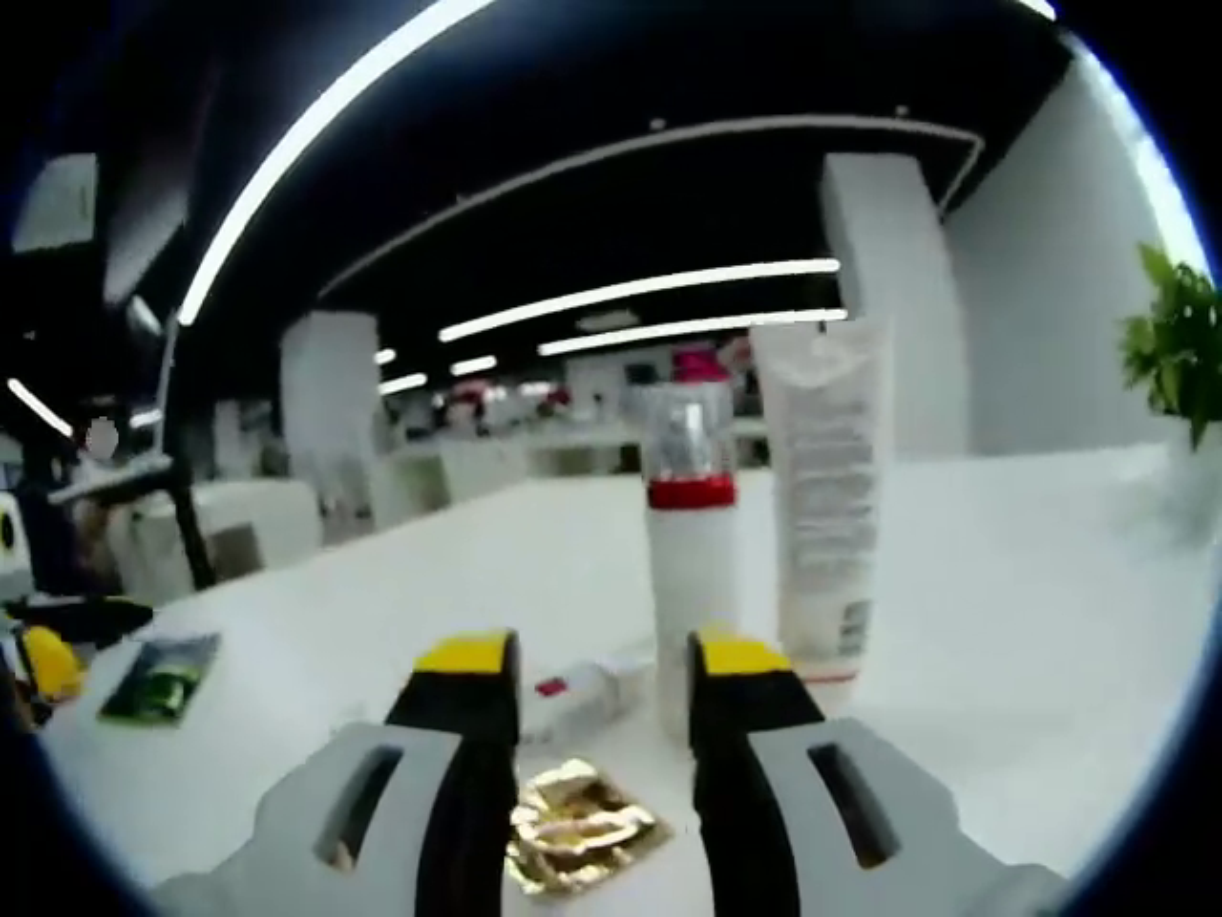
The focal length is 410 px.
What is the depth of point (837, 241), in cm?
235.1
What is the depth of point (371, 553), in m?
0.529
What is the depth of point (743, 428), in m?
2.434
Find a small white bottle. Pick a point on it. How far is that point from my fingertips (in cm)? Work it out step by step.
Where the fingertips would meet: pixel (640, 623), depth ≈ 12.8 cm
Small white bottle: pixel (690, 438), depth ≈ 15.6 cm
Forward = object depth − fingertip depth = 15.6 − 12.8 = 2.8 cm
Right of the fingertips ≈ 2.1 cm
Down from the fingertips ≈ -6.3 cm
Total distance = √(forward² + right² + down²) = √(2.8² + 2.1² + (-6.3)²) = 7.2 cm
